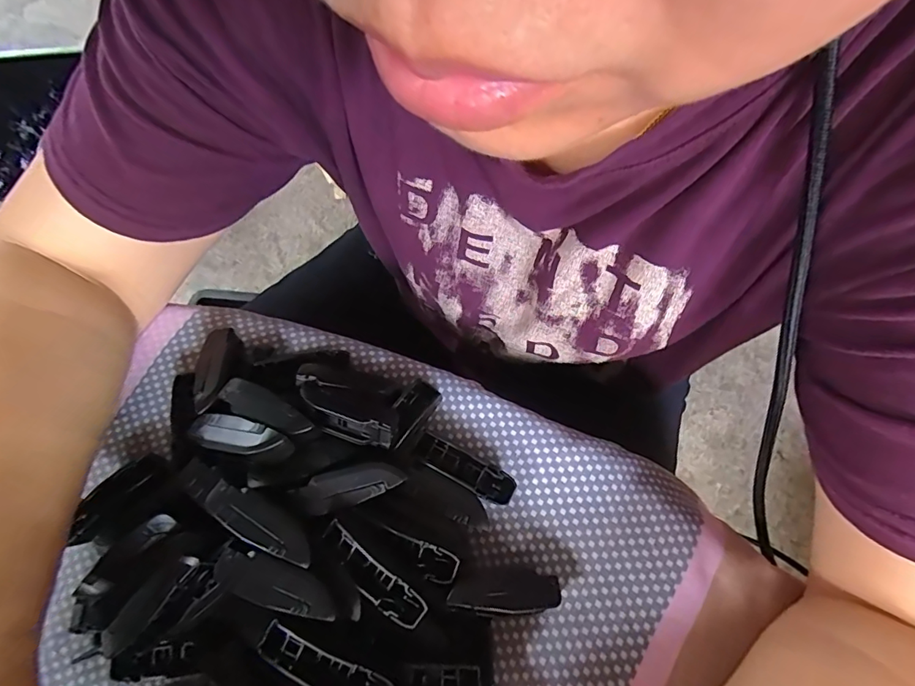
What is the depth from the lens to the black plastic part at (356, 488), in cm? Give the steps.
Opposite edges: (295, 502), (401, 471)
Physical size across the line of sight ≈ 5.2 cm
Apparent size = √((401 - 295)² + (502 - 471)²) = 110 px
Focal length ≈ 480 px
Depth = focal length × physical size / apparent size = 480 × 5.2 / 110 = 22.7 cm
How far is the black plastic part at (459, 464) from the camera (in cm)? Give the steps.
Opposite edges: (416, 445), (513, 493)
Physical size across the line of sight ≈ 5.7 cm
Apparent size = √((513 - 416)² + (493 - 445)²) = 108 px
Depth = focal length × physical size / apparent size = 480 × 5.7 / 108 = 25.3 cm
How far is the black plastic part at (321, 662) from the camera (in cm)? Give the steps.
Opposite edges: (270, 621), (392, 685)
Physical size across the line of sight ≈ 5.5 cm
Apparent size = √((392 - 270)² + (685 - 621)²) = 138 px
Depth = focal length × physical size / apparent size = 480 × 5.5 / 138 = 19.1 cm
